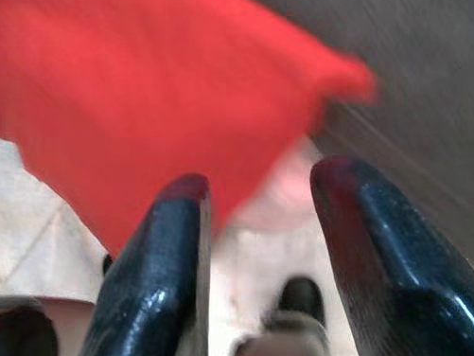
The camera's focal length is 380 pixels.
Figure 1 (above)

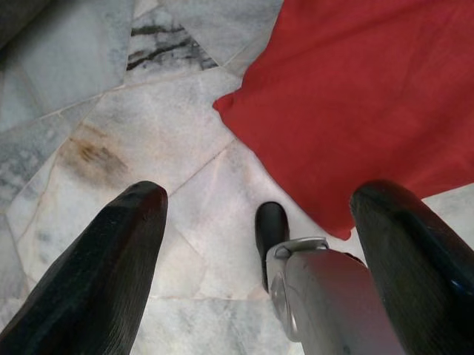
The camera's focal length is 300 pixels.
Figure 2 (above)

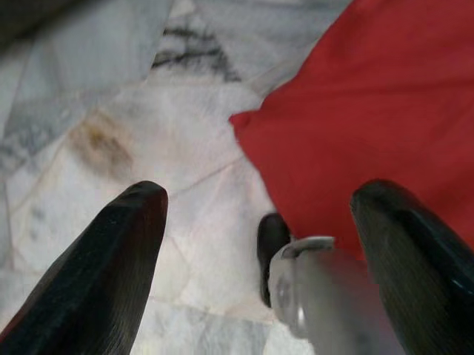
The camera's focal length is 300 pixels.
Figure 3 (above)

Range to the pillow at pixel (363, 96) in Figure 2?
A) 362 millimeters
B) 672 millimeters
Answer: A) 362 millimeters
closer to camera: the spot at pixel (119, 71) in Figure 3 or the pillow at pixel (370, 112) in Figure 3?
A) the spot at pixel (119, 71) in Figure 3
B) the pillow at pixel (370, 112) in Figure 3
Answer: B) the pillow at pixel (370, 112) in Figure 3
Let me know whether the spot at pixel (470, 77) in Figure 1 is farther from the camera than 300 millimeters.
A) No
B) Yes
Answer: A) No
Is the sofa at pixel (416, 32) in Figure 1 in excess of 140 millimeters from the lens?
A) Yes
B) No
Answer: A) Yes
